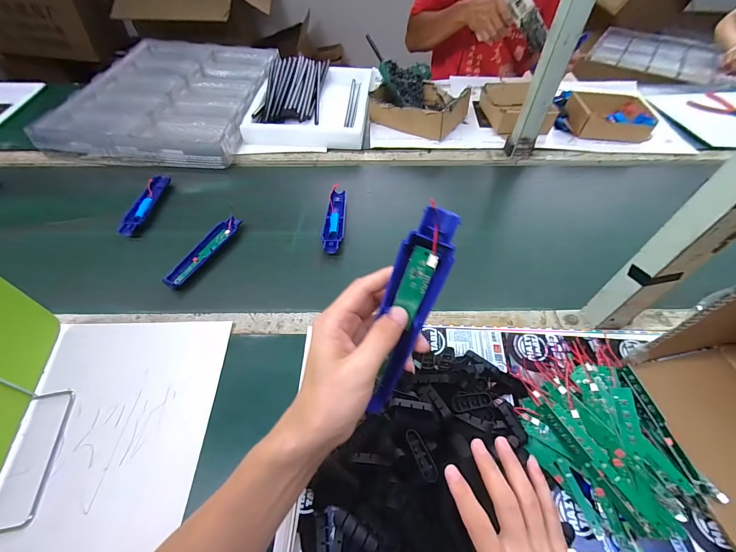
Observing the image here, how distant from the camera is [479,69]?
109.7 centimetres

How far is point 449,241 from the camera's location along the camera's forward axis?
241mm

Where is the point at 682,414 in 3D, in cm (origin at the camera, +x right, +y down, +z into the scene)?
(48.0, 21.1, 50.7)

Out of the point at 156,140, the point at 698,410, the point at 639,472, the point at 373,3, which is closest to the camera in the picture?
the point at 639,472

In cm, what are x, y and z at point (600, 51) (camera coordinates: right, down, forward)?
(96.8, -93.6, 138.7)

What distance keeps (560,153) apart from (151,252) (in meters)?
0.945

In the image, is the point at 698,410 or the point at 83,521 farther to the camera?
the point at 698,410

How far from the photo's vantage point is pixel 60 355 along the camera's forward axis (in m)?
0.481

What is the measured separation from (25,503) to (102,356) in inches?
6.84

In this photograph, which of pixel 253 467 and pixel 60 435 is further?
pixel 60 435

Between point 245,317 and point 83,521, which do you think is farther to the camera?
point 245,317

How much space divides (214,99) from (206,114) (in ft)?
0.257

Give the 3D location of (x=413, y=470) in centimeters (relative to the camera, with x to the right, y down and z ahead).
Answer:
(4.5, 19.0, 32.4)

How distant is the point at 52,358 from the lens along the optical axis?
45.8 centimetres

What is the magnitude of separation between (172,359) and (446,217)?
1.438 ft

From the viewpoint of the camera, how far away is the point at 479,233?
778 millimetres

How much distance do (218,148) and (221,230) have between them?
21.8cm

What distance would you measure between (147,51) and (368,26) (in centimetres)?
150.9

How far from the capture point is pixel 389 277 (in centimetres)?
25.8

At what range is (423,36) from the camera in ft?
3.336

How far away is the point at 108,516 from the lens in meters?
0.378

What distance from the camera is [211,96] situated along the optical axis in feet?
2.924

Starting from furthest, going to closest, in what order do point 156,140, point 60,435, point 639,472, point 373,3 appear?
point 373,3
point 156,140
point 60,435
point 639,472
